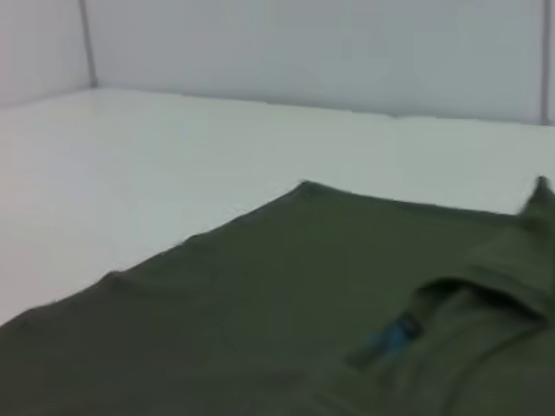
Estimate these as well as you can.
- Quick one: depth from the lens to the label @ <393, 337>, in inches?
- It's 18.7 in away.
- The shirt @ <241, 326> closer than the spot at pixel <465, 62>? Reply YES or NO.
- YES.
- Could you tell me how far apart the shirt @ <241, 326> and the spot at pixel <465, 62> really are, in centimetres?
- About 61.7 cm apart.
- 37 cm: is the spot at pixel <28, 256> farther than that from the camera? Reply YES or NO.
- YES.
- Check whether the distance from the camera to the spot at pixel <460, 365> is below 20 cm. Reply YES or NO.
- NO.
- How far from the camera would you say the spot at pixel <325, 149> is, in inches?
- Roughly 36.0 in from the viewpoint.
